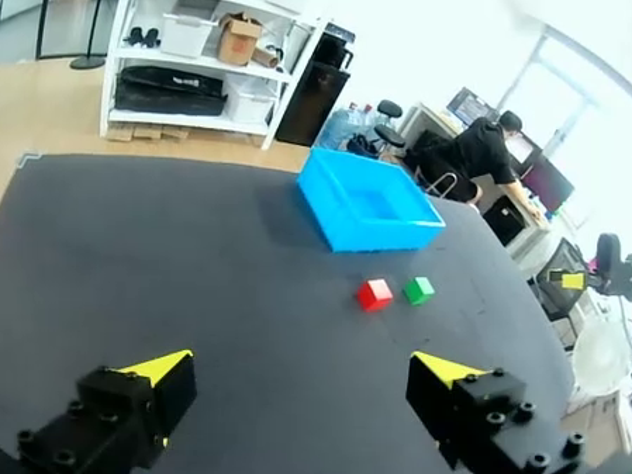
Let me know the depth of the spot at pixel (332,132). Approximately 2275 mm.
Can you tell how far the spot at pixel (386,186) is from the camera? Approximately 604 mm.
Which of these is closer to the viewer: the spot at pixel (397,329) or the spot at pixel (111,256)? The spot at pixel (111,256).
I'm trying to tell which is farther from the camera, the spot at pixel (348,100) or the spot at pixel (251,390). The spot at pixel (348,100).
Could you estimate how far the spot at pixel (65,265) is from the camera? Approximately 217 mm.
